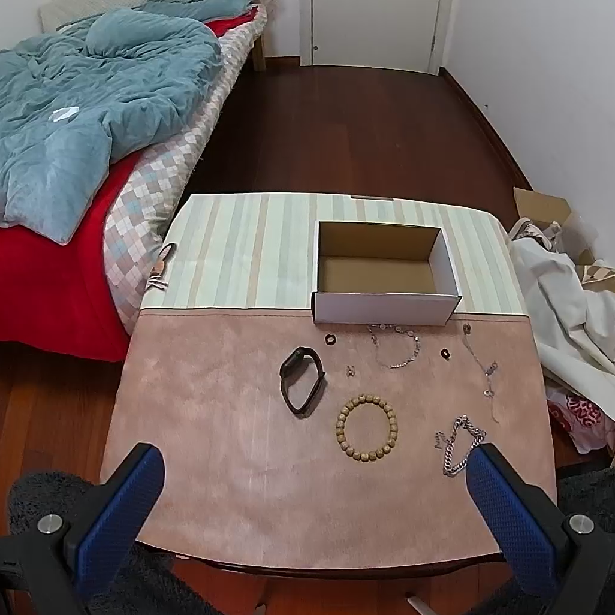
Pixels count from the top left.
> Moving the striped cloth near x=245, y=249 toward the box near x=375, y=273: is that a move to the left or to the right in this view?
right
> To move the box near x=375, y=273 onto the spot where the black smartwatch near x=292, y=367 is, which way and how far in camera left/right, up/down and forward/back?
11.5 cm to the left, 12.9 cm down, 8.1 cm back
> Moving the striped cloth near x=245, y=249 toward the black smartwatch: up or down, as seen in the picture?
down
